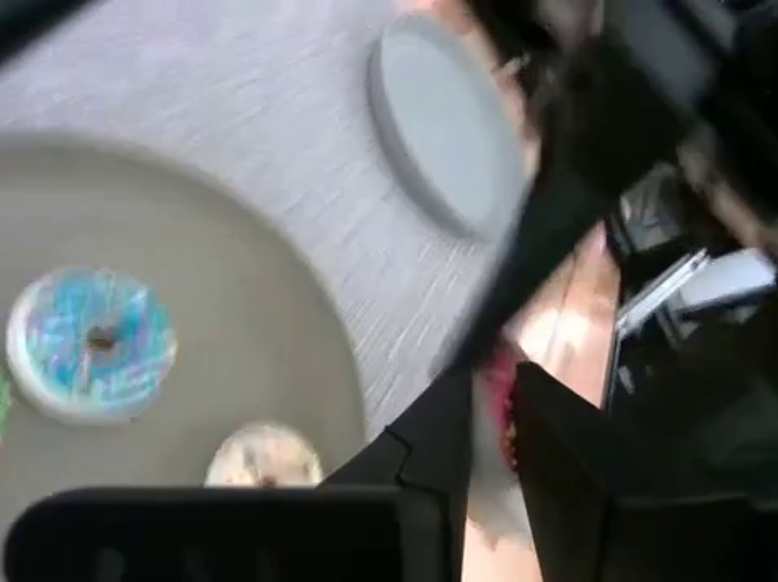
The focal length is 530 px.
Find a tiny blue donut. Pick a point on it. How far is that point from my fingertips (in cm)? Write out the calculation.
Where the fingertips would meet: pixel (496, 391), depth ≈ 11.0 cm
Tiny blue donut: pixel (90, 344), depth ≈ 17.1 cm
Forward = object depth − fingertip depth = 17.1 − 11.0 = 6.1 cm
Right of the fingertips ≈ -12.7 cm
Down from the fingertips ≈ -0.4 cm
Total distance = √(forward² + right² + down²) = √(6.1² + (-12.7)² + (-0.4)²) = 14.1 cm
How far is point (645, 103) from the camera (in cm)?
9.7
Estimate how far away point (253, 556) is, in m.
0.04
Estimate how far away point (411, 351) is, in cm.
33.1
